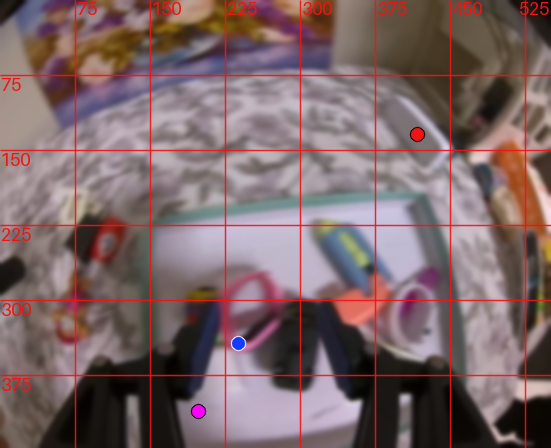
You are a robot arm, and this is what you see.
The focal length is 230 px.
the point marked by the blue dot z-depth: 6 inches
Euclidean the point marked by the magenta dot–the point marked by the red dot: 16 inches
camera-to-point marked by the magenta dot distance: 6 inches
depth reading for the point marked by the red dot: 10 inches
